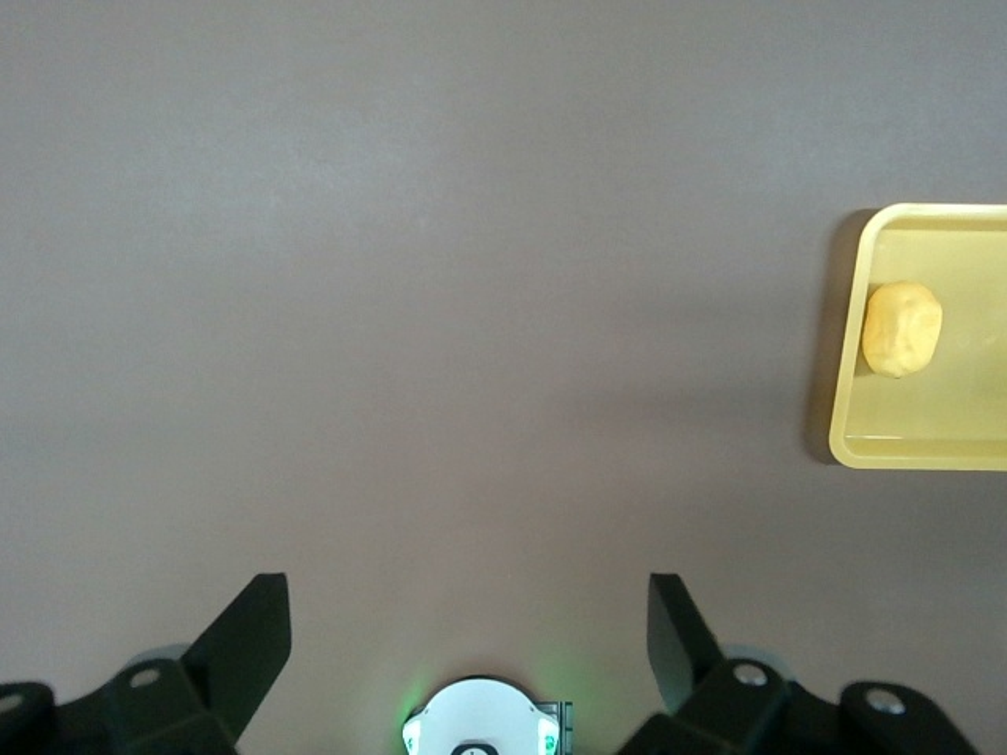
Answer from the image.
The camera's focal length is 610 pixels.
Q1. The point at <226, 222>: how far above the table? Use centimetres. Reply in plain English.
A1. It's 0.0cm up.

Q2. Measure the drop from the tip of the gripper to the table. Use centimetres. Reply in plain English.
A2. The tips are 45.9cm up.

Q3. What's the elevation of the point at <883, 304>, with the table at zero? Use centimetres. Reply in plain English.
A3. Its height is 2.1cm.

